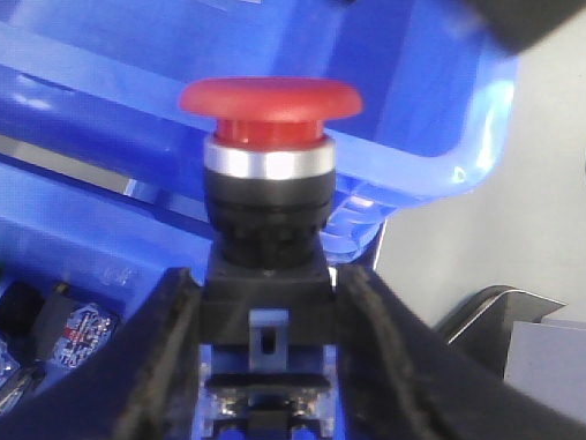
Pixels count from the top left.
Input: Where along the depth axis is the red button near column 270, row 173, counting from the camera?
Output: about 110 mm
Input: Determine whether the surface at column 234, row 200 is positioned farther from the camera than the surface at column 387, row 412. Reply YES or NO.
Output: YES
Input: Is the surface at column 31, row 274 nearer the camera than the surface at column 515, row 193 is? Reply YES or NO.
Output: YES
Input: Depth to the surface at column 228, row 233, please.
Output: about 117 mm
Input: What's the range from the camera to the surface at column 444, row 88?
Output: about 267 mm
